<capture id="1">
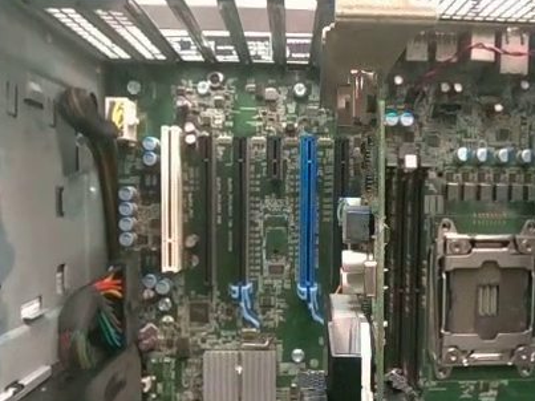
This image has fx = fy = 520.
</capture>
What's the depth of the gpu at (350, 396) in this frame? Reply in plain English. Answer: 119 mm from the camera.
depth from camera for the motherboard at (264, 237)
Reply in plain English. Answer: 325 mm from the camera.
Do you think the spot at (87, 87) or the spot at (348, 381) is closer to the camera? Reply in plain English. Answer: The spot at (348, 381).
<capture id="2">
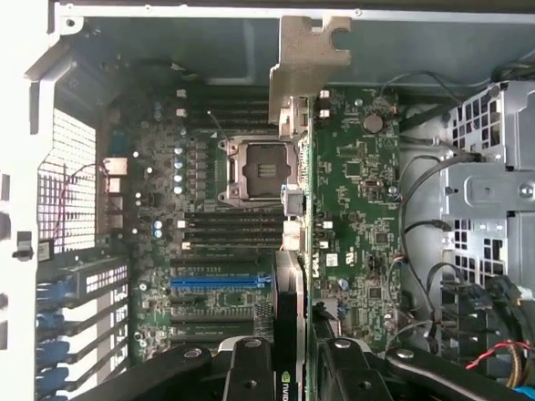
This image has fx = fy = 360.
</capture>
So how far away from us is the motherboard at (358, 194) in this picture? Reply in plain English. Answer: Maybe 381 mm.
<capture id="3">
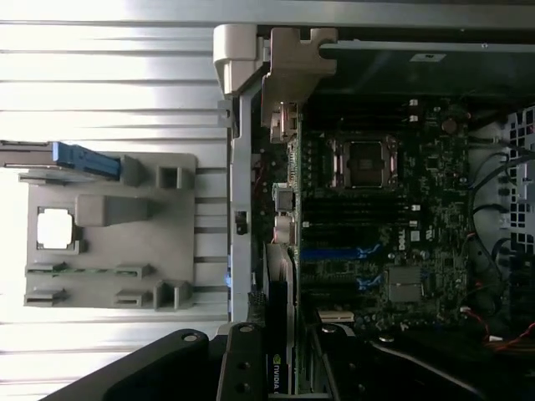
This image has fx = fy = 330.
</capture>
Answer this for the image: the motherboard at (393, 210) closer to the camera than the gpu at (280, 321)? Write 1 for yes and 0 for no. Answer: 0
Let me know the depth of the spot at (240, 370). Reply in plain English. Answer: I'd say 82 mm.
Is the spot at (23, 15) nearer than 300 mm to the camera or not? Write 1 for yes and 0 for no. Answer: 0
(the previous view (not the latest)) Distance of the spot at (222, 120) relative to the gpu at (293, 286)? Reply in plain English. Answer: I get 280 mm.
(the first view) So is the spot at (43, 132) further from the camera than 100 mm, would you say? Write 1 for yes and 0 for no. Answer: 1
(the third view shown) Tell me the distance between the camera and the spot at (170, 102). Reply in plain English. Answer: 444 mm.
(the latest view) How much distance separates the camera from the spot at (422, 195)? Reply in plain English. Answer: Depth: 434 mm.
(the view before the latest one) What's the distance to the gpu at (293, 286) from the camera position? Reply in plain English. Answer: Its depth is about 134 mm.
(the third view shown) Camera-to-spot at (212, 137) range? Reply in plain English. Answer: Maybe 445 mm.
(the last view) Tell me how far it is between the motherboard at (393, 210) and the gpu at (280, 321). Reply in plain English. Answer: Looks like 340 mm.
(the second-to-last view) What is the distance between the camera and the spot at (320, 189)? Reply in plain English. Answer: 380 mm from the camera.
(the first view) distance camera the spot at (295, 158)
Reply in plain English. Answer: Its depth is about 323 mm.
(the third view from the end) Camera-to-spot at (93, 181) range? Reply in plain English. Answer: 313 mm from the camera.
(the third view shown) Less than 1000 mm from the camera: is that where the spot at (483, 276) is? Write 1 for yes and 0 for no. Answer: 1
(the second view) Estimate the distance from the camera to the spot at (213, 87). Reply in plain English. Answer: About 383 mm from the camera.
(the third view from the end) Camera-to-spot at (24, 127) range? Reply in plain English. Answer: 238 mm, roughly.
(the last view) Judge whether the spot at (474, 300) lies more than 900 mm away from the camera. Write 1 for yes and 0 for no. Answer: 0
